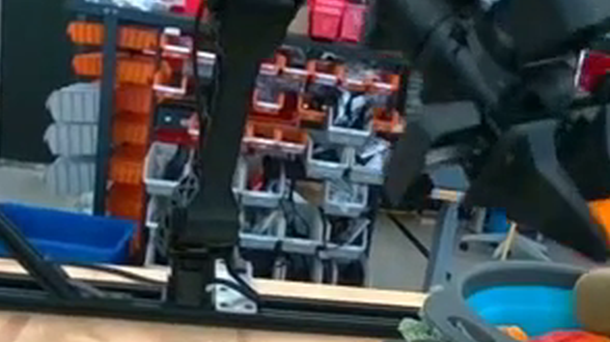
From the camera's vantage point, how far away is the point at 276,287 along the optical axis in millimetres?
963

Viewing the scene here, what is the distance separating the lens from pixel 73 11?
2.730 meters

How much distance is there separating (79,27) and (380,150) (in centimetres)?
128.7

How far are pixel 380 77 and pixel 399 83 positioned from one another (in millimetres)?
85

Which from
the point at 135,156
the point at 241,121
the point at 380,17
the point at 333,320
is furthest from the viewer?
the point at 135,156

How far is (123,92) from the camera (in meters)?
2.736

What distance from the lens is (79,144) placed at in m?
2.855

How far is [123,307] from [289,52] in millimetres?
1771

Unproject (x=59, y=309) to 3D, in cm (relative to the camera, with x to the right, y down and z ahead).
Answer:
(-28.5, 16.3, 78.1)

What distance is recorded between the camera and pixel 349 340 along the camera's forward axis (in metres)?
0.816

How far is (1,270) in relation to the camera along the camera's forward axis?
2.763 feet

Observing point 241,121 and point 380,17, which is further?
point 241,121

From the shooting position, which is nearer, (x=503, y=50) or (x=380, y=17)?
(x=503, y=50)

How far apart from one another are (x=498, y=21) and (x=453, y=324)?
16.2cm

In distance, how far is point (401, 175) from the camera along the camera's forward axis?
1.094ft

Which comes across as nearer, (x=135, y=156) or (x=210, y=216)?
(x=210, y=216)

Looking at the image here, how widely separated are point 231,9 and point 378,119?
6.201 feet

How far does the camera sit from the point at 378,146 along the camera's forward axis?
249.0cm

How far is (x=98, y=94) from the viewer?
2.791 meters

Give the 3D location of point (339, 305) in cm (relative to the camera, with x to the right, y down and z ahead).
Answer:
(4.7, 18.3, 89.0)

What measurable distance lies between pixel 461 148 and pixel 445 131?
0.028 m

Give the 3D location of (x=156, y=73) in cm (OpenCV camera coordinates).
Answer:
(-53.9, -35.0, 254.6)

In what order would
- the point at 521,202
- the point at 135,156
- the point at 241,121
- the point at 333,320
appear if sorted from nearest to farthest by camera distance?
the point at 521,202 → the point at 241,121 → the point at 333,320 → the point at 135,156
